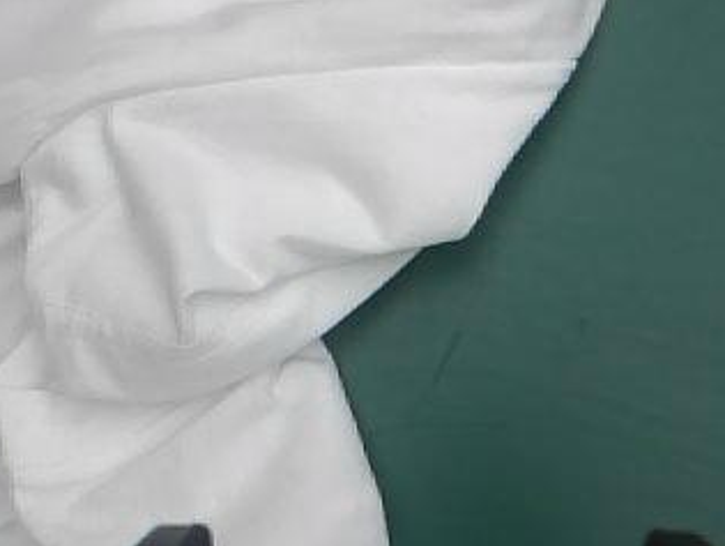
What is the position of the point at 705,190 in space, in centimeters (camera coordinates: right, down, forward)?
(9.7, -2.3, 31.8)

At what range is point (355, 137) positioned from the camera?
293 millimetres

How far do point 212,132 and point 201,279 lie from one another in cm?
4.0

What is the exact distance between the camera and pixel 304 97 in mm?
293

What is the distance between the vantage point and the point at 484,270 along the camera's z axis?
0.32 m

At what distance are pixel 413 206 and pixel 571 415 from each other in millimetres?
75

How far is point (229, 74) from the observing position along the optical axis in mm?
298

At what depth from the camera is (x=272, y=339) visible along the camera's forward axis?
0.30 m

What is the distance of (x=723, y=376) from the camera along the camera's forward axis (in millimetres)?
310

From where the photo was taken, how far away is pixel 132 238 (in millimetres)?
297

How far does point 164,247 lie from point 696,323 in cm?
14.6

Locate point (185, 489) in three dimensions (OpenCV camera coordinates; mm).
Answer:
(-48, 59, 312)

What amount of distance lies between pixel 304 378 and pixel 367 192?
2.19 inches

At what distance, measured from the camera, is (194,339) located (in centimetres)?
28.5

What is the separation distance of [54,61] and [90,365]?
0.08 meters

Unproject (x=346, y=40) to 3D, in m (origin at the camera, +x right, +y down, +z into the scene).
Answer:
(-0.004, -0.059, 0.294)

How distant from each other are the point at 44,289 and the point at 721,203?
186 mm

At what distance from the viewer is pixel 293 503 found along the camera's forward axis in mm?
299
